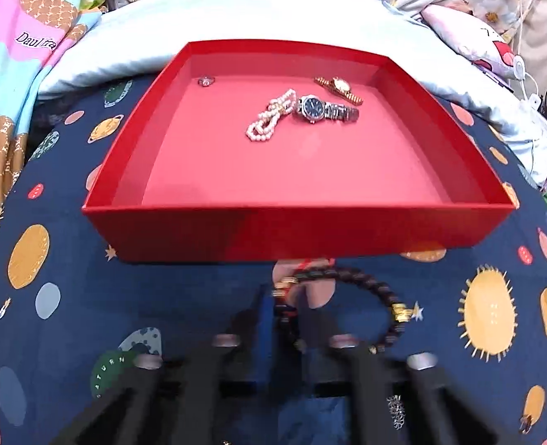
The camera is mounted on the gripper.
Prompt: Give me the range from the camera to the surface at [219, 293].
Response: 12.5 centimeters

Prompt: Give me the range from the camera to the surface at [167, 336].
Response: 11.0 centimeters

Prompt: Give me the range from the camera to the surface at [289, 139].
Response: 19.8 centimeters

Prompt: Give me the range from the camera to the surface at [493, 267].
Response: 14.0 centimeters

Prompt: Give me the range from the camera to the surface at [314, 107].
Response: 20.9 centimeters

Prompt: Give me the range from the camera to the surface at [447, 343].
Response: 11.3 centimeters

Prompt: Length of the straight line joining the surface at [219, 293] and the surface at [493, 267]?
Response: 19.7 centimeters

